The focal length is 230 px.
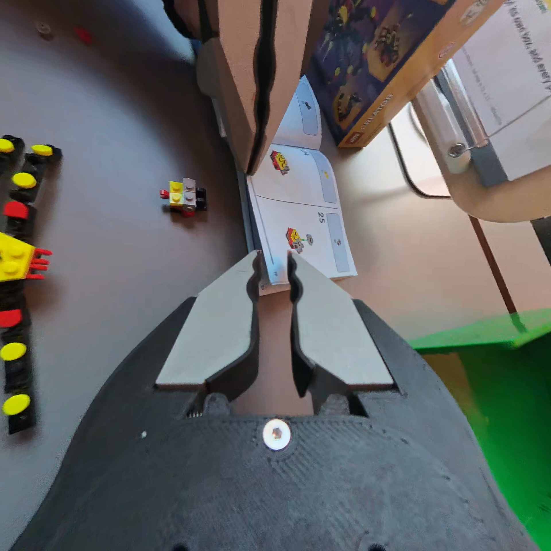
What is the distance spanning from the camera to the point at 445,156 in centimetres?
21.0

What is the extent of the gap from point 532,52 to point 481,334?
222 millimetres

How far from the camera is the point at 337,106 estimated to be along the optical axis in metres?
0.232

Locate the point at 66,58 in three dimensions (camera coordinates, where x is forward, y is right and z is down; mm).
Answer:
(161, -145, -151)

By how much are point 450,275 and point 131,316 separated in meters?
0.321

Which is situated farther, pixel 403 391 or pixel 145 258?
pixel 145 258

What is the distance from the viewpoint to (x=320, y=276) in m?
0.110

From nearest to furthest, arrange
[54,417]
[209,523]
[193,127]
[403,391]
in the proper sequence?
[209,523] → [403,391] → [54,417] → [193,127]

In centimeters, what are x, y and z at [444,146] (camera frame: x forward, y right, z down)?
(20.3, 14.8, -11.3)

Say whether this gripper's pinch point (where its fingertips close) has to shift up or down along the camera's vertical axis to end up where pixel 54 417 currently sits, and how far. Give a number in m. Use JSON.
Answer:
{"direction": "down", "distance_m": 0.085}

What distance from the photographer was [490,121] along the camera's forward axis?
196 mm

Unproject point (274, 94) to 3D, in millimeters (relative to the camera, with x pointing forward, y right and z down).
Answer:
(138, -1, -108)

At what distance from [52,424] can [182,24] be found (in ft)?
0.895

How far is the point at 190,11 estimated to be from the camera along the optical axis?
0.153 meters

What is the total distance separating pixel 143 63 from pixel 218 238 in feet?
0.502

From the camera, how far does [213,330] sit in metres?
0.080

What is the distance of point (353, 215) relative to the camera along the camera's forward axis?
0.233 meters

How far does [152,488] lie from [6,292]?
137 mm

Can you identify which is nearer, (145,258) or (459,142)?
(145,258)

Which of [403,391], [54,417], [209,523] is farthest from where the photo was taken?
[54,417]

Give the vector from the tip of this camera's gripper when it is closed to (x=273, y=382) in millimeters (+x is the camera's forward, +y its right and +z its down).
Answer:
(10, -1, 90)

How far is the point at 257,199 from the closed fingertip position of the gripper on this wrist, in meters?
0.045

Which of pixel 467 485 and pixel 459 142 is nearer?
pixel 467 485

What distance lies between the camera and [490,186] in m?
0.201

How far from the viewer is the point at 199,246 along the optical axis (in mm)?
166

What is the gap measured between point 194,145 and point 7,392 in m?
0.184

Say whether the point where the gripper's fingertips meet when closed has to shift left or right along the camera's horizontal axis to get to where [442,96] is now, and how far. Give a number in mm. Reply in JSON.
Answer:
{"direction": "right", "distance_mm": 148}
